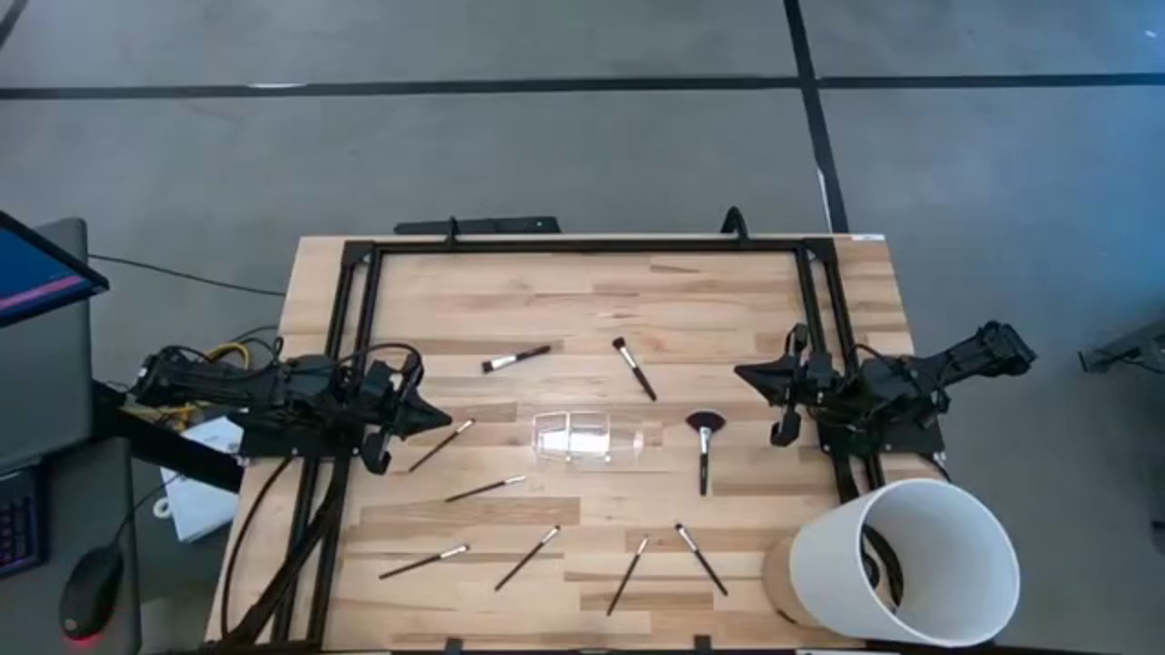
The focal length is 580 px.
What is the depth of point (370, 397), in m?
0.794
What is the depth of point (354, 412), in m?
0.843
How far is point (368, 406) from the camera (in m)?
0.816
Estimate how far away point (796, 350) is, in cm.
88.7
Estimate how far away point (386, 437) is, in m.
0.836
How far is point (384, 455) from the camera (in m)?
0.850
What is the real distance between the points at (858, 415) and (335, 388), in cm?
75.1
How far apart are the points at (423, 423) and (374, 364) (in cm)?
11.1
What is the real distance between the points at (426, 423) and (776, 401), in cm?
51.5
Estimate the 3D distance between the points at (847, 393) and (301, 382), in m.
0.761
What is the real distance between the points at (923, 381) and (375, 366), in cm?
79.4
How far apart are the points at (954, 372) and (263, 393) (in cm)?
102.2
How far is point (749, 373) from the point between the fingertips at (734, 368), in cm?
2.4
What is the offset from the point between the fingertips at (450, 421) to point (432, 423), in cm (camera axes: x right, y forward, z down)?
-2.4, -1.1, 0.1
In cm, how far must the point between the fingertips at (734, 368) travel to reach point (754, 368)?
2.9
